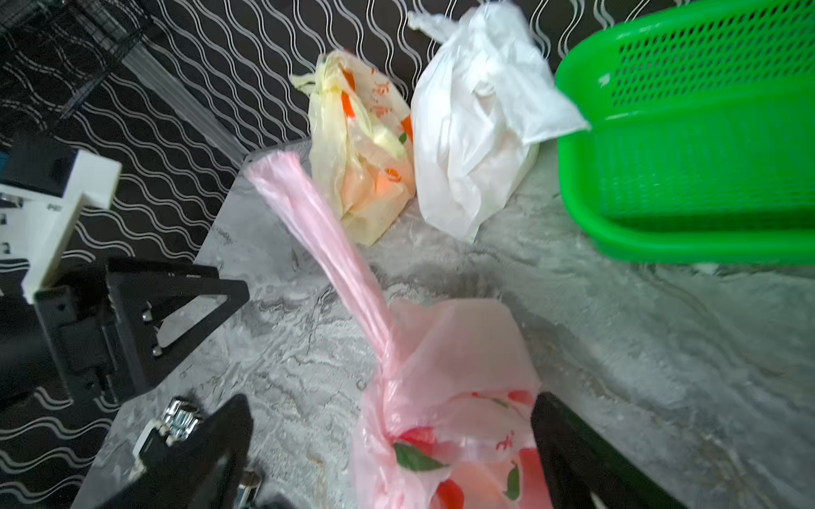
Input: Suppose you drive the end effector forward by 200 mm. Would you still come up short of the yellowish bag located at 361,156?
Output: Yes
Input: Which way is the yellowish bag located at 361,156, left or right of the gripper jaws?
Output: Going by the photo, left.
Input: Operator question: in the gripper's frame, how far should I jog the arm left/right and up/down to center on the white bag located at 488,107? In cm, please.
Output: Shift 9.7 cm to the right and 7.9 cm up.
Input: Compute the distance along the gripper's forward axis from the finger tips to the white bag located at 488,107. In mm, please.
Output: 274 mm more.
